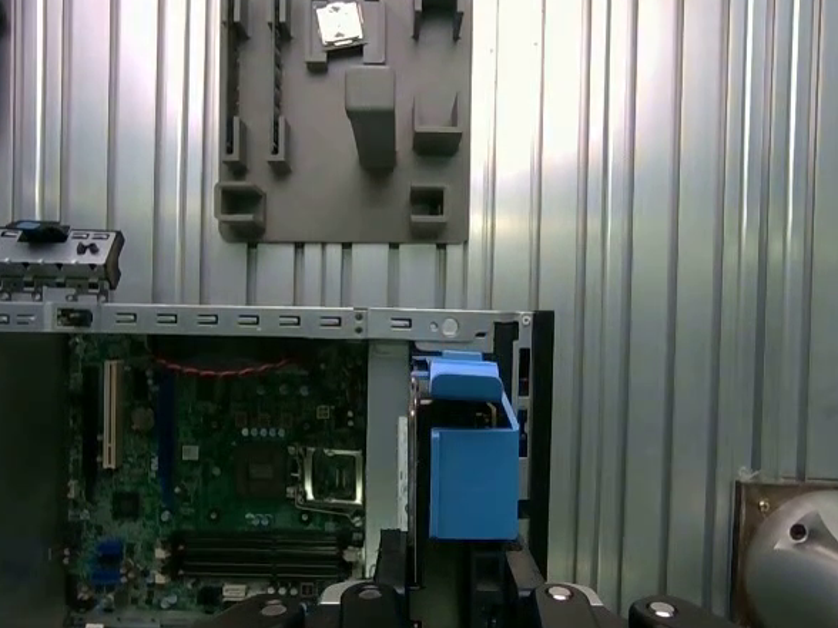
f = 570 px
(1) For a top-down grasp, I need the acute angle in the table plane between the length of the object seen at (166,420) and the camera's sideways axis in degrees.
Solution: ~89°
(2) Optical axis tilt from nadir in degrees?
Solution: ~3°
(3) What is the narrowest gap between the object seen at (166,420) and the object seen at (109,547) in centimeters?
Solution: ~5 centimetres
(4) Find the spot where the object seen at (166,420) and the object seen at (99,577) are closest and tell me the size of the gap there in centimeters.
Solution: ~6 centimetres
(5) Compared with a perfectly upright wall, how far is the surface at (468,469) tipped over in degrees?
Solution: ~88°
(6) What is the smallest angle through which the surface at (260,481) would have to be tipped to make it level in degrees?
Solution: ~1°
